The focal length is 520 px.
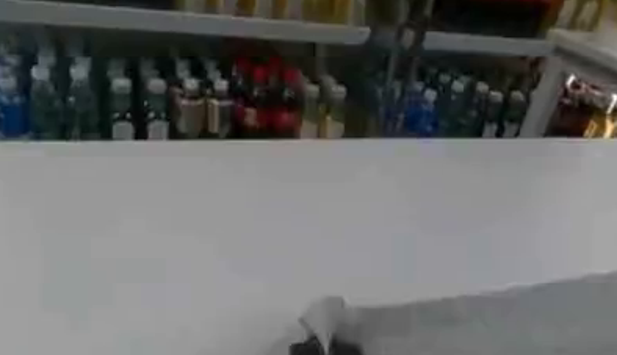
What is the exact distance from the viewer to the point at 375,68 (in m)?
1.23

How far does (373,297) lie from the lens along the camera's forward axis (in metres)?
0.26

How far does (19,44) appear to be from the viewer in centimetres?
113.6

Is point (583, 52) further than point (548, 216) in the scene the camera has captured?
Yes

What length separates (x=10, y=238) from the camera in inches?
10.17

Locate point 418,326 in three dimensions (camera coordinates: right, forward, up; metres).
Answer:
(0.053, 0.244, -0.072)

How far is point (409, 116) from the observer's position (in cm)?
135.6

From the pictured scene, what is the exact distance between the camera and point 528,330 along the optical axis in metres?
0.25

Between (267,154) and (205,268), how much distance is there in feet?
0.48

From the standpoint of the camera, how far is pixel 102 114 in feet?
3.62

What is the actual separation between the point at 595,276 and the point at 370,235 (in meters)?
0.14

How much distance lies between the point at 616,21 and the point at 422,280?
1.50 metres

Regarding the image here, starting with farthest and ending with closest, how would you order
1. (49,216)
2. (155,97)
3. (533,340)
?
(155,97)
(49,216)
(533,340)

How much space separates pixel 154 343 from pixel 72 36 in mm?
1103

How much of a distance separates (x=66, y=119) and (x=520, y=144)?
0.89 meters

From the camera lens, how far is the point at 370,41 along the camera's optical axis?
122.4cm

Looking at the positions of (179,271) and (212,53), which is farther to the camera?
(212,53)

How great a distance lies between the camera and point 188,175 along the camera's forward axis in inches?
13.63

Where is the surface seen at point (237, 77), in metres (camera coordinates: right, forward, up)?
(-0.162, 1.192, 0.224)

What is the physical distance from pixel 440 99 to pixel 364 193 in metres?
1.10

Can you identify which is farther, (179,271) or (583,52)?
(583,52)

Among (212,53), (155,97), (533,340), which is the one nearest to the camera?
(533,340)

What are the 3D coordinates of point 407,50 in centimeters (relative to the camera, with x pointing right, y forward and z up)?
(21.5, 116.3, 27.3)
